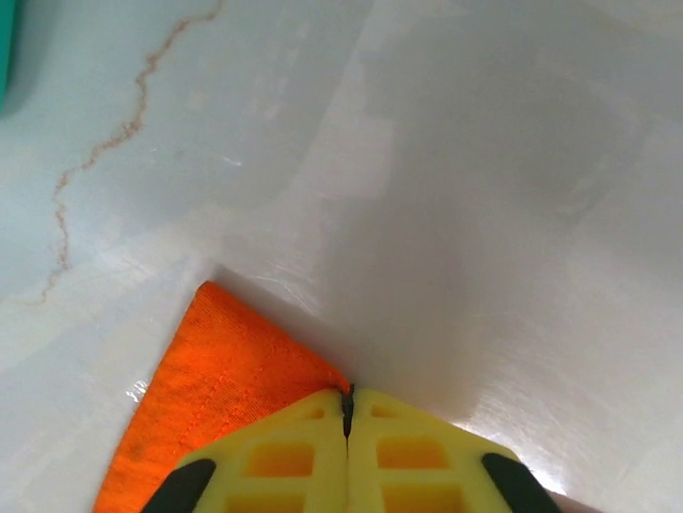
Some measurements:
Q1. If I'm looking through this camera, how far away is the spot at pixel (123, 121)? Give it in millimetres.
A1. 82 millimetres

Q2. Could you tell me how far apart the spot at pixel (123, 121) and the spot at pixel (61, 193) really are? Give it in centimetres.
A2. 2.4 centimetres

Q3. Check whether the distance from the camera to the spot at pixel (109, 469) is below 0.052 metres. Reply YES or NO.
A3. NO

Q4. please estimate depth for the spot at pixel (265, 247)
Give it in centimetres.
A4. 8.6 centimetres

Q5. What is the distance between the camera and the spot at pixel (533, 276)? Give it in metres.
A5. 0.076 metres

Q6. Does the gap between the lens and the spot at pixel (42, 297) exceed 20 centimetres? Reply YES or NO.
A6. NO

